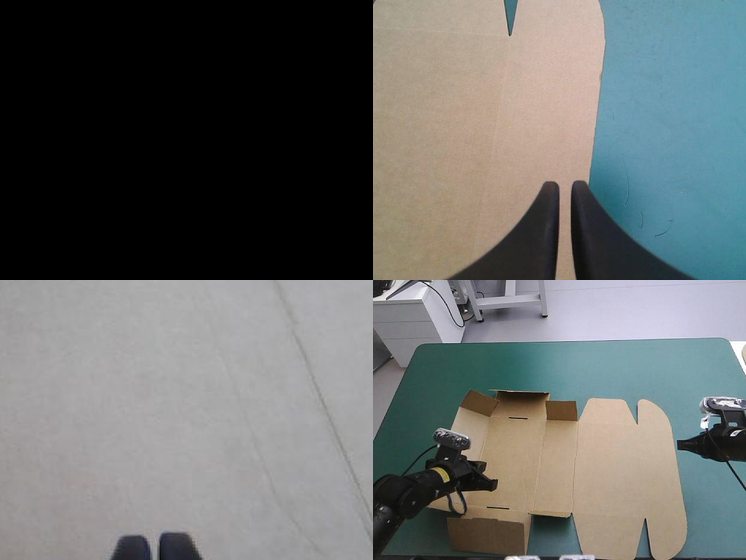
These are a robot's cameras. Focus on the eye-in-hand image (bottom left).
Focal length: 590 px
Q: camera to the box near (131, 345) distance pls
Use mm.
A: That's 288 millimetres.
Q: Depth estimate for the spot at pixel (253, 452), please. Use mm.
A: 279 millimetres or so.
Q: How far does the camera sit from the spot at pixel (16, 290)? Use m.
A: Looks like 0.288 metres.
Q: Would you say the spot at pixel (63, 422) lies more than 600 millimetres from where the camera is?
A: no
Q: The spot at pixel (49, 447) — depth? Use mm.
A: The depth is 265 millimetres.
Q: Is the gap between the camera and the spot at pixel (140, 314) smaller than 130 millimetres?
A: no
